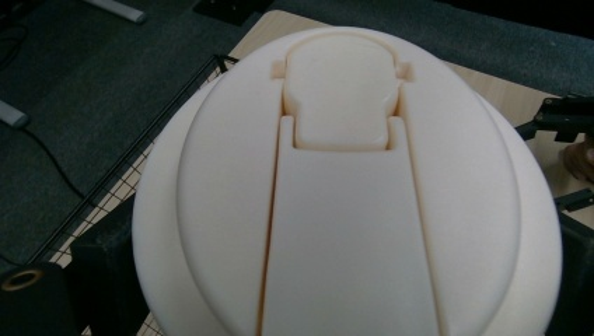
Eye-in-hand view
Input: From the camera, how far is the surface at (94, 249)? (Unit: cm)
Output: Roughly 6.2 centimetres.
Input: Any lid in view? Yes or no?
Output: Yes.
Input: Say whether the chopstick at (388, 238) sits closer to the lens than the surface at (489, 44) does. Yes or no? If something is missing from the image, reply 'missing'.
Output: missing
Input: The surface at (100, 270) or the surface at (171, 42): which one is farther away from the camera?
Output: The surface at (171, 42) is more distant.
